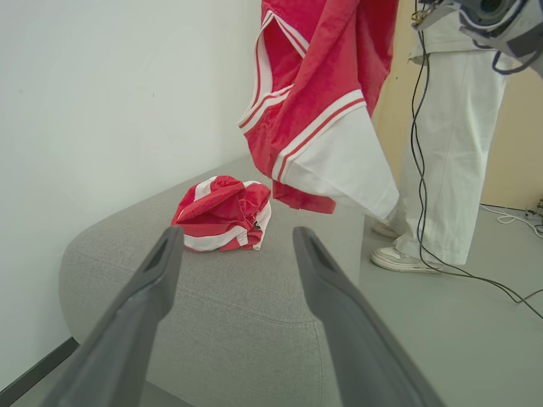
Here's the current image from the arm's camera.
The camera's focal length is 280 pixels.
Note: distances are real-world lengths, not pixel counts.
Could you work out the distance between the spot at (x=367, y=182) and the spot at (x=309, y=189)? Approximately 4.7 centimeters.
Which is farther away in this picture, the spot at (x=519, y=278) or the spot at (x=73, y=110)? The spot at (x=519, y=278).
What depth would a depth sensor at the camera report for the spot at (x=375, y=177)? Approximately 23.8 centimeters.
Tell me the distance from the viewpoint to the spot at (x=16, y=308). Approximately 46.7 centimeters.
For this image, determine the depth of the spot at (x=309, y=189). Approximately 23.9 centimeters.
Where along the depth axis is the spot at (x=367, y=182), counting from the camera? Approximately 23.6 centimeters.
